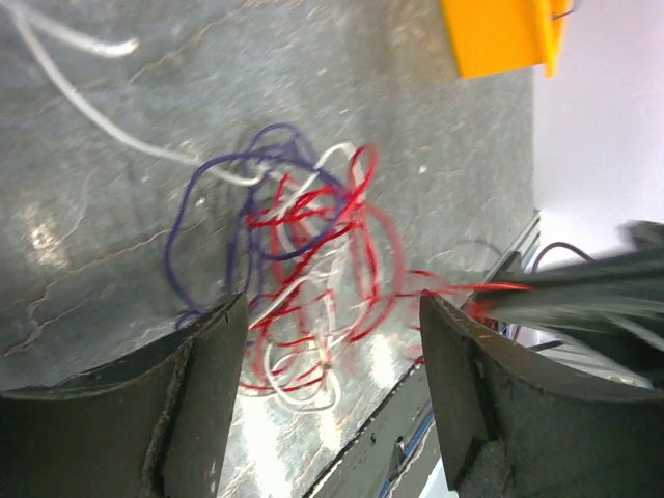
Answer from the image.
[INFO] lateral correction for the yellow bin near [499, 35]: right by 136 millimetres
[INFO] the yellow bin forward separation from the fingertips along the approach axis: 264 millimetres
